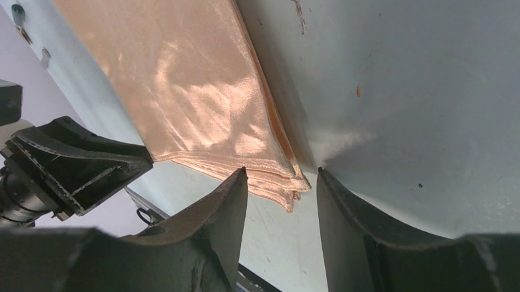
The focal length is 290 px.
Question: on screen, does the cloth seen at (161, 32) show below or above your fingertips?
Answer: In the shot, the cloth seen at (161, 32) is above the fingertips.

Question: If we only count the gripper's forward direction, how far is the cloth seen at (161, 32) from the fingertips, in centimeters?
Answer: 8.5 centimeters in the pointing direction.

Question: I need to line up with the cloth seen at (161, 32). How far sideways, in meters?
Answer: That's 0.076 meters to the left.

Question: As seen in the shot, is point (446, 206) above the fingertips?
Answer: No.

